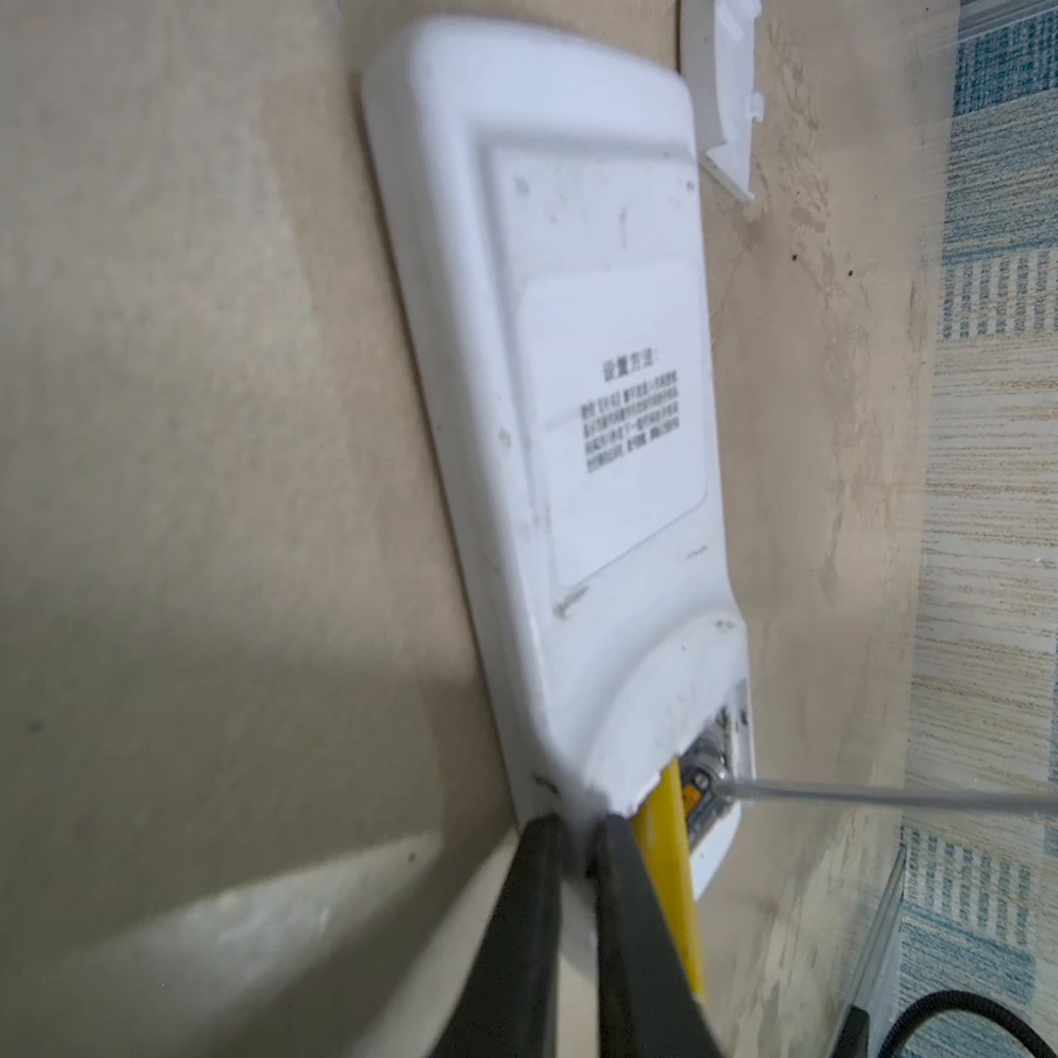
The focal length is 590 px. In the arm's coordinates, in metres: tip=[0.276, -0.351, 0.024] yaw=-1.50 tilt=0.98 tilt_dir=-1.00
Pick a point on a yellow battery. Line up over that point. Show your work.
Yellow battery: pixel (664, 853)
Spot straight below the gripper: (507, 823)
Gap right in the picture ≈ 0.012 m
Gap up in the picture ≈ -0.002 m
Picture right, in the arm's axes = (cos(yaw), sin(yaw)) = (cos(-1.50), sin(-1.50)) = (0.071, -0.997)
Picture up, in the arm's axes = (-sin(yaw), cos(yaw)) = (0.997, 0.071)
Move = gap right × picture right + gap up × picture up = 0.012 × (0.071, -0.997) + (-0.002) × (0.997, 0.071) = (-0.001, -0.012) m
Goal = tip + move = (0.276, -0.351) + (-0.001, -0.012) = (0.275, -0.363) m
Length of the move = √((-0.001)² + (-0.012)²) = 0.012 m
Lined up already (within 0.02 m)? 0.012 < 0.02, so yes
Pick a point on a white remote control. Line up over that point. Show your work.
White remote control: pixel (589, 412)
Spot straight below the gripper: (507, 823)
Gap right in the picture ≈ -0.002 m
Gap up in the picture ≈ 0.064 m
Picture right, in the arm's axes = (cos(yaw), sin(yaw)) = (cos(-1.50), sin(-1.50)) = (0.071, -0.997)
Picture up, in the arm's axes = (-sin(yaw), cos(yaw)) = (0.997, 0.071)
Move = gap right × picture right + gap up × picture up = -0.002 × (0.071, -0.997) + 0.064 × (0.997, 0.071) = (0.064, 0.007) m
Goal = tip + move = (0.276, -0.351) + (0.064, 0.007) = (0.340, -0.344) m
Length of the move = √(0.064² + 0.007²) = 0.064 m
Lined up already (within 0.02 m)? 0.064 ≥ 0.02, so no
